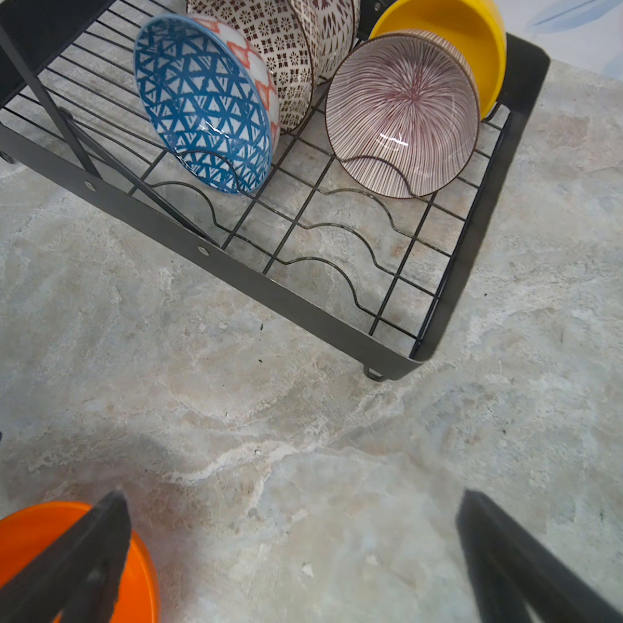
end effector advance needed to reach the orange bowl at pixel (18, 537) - 5.5 centimetres
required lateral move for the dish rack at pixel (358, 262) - right
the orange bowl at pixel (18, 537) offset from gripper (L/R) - left: 14.5 centimetres
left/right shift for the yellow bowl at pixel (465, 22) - right: 12.5 centimetres
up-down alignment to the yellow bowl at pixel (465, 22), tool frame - up: 14.8 centimetres
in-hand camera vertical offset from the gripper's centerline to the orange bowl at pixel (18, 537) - down: 9.6 centimetres
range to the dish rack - 29.5 centimetres
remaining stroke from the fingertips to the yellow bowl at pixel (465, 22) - 24.5 centimetres
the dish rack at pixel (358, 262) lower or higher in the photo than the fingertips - higher
